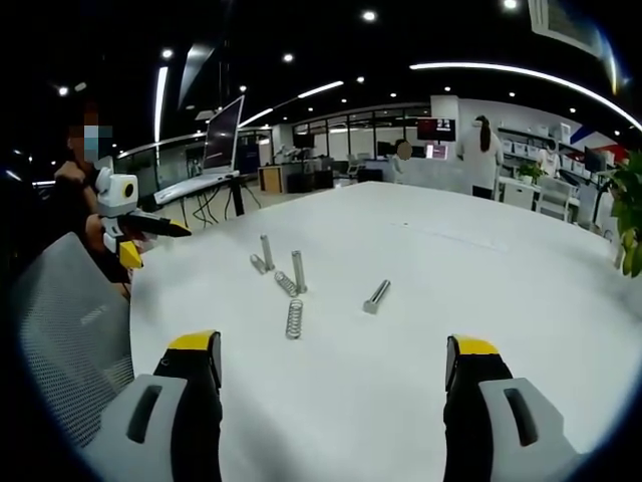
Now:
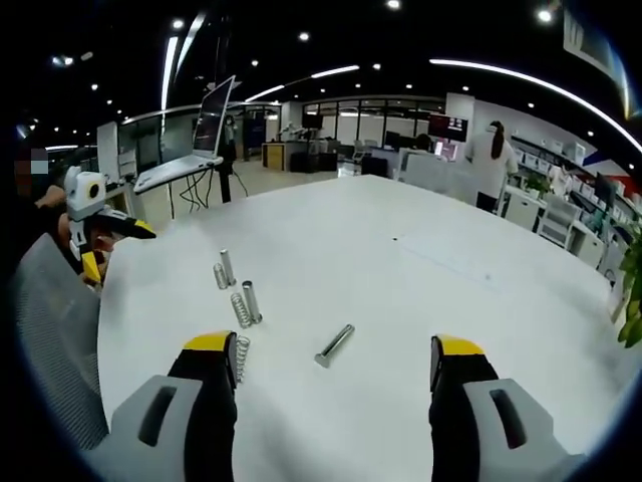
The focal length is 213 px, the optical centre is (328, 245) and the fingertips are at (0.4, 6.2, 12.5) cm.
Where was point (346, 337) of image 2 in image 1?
[386, 289]
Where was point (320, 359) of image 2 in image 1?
[368, 306]
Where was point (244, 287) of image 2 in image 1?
[293, 257]
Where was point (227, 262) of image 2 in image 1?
[266, 247]
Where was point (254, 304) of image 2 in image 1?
[301, 275]
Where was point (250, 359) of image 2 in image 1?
[303, 320]
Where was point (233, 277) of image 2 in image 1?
[272, 263]
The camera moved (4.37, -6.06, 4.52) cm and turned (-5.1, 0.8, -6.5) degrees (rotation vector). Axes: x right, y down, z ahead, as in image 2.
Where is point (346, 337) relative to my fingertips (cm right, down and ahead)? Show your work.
Match in image 1: (386, 289)
Lens distortion: small
With the camera's turn undone = (386, 289) rotated by (5.1, -0.8, 6.5) degrees = (378, 275)
Disparity in y = 275 − 337 = -62 px
Pixels from centre = 275 − 245 = 30 px
Depth = (focal length × move down − pixels from centre × move ahead) ÷ disparity = (213 × (-6.06) − 30 × 4.52) ÷ (-62) = (-1290.78 − 135.6) ÷ (-62) = -1426.38 ÷ (-62) = 23.0 cm
Right of the camera ≈ 2.1 cm
Down from the camera ≈ 10.7 cm
From the fingertips = (right, down, depth) − fingertips = (2.1, 10.7, 23.0) − (0.4, 6.2, 12.5) = (1.7, 4.5, 10.5) cm
Would the fingertips close on that exact spot? no
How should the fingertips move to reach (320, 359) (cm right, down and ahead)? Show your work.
Match in image 1: (368, 306)
Lens distortion: too large to triangulate
Depth ≈ 19.4 cm
Right of the camera ≈ -0.8 cm
Down from the camera ≈ 11.6 cm
From the fingertips = (right, down, depth) − fingertips = (-0.8, 11.6, 19.4) − (0.4, 6.2, 12.5) = (-1.2, 5.4, 6.9) cm
Would the fingertips close on that exact spot? no
